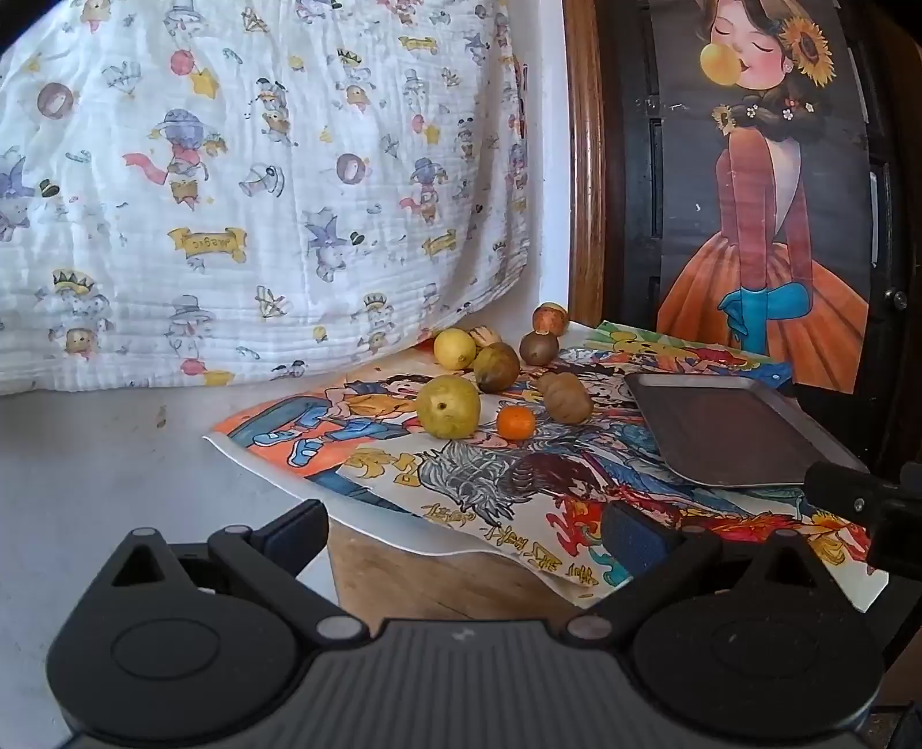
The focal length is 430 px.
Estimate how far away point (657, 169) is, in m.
0.879
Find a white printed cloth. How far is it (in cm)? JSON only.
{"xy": [259, 172], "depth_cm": 30.6}
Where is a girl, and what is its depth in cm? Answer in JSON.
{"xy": [766, 201], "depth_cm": 76.2}
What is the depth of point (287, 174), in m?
0.328
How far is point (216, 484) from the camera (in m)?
0.355
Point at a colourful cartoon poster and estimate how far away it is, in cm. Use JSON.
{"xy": [518, 495], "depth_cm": 24.9}
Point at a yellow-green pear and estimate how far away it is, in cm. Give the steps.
Position in the image: (448, 406)
Edge pixels: (414, 407), (480, 407)
Size in the image = 480 - 414 = 66 px
Physical size ≈ 5.3 cm
Distance = focal length · physical size / size in the image = 430 · 5.3 / 66 = 34.5 cm
